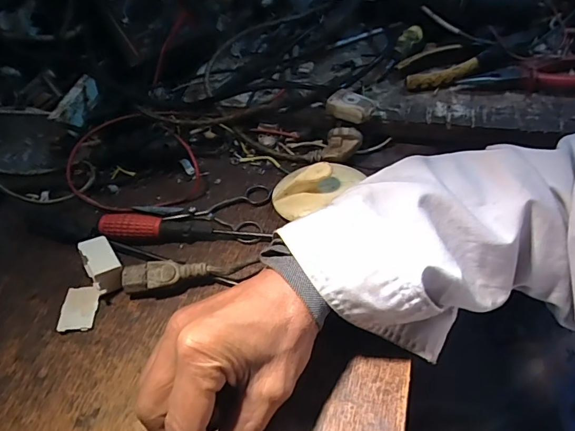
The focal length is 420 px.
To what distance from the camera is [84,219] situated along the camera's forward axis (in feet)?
1.300

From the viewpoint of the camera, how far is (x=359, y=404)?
28.2cm

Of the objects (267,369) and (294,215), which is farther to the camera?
(294,215)

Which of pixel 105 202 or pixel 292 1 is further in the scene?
pixel 292 1

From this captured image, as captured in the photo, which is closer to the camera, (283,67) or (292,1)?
(283,67)

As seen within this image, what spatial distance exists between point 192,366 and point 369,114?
0.298 meters

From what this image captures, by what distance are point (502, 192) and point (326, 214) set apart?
0.429 feet

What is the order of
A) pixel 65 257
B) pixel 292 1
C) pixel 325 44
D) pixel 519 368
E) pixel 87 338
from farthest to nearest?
pixel 519 368
pixel 292 1
pixel 325 44
pixel 65 257
pixel 87 338

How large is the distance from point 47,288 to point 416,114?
38.2 centimetres

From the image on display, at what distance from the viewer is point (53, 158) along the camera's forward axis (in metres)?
0.466

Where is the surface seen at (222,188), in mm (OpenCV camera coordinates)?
(-65, -27, 425)

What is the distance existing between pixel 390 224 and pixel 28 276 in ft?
1.019

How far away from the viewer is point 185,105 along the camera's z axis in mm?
465

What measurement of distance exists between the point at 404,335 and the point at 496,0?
1.431ft

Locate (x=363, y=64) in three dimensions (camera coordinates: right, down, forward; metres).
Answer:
(0.092, -0.185, 0.515)

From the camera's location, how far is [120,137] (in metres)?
0.483

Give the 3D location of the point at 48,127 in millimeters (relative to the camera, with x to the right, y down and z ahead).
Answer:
(-264, -98, 467)

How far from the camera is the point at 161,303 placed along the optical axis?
0.341 meters

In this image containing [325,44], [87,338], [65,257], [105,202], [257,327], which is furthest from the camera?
[325,44]

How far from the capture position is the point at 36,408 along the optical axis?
0.957 feet

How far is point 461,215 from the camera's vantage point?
0.958ft

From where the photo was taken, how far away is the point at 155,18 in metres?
0.504

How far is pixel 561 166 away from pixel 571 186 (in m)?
0.017
